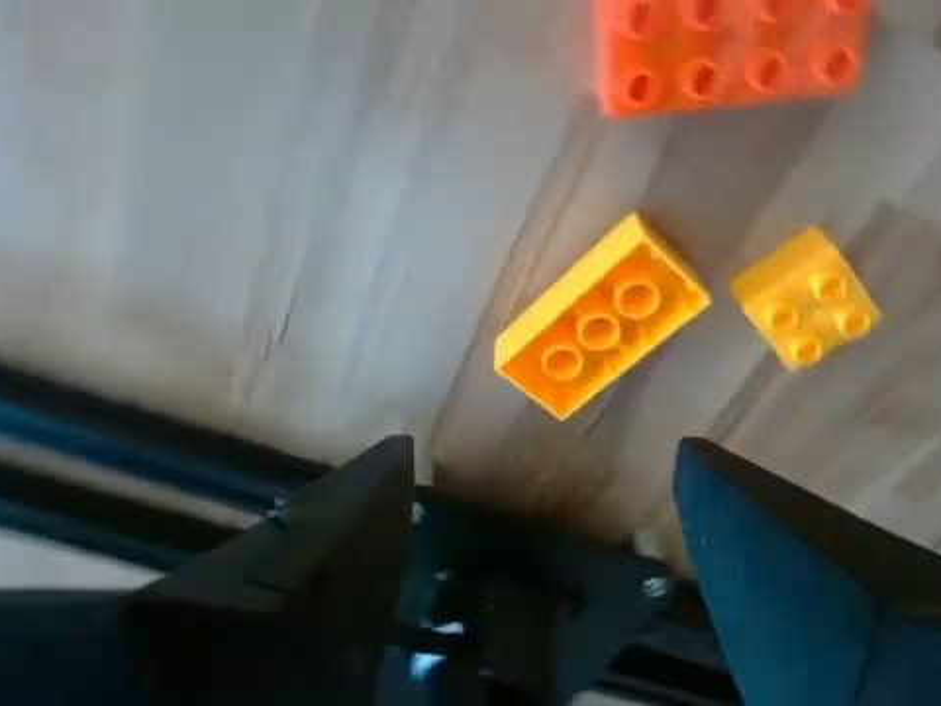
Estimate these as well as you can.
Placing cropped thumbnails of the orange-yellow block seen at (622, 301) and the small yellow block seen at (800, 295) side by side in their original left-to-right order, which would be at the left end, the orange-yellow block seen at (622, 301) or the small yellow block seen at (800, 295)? The orange-yellow block.
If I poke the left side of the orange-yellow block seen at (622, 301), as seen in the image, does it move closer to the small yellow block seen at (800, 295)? Yes.
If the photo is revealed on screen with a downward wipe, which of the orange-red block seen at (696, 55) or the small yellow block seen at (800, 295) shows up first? The orange-red block.
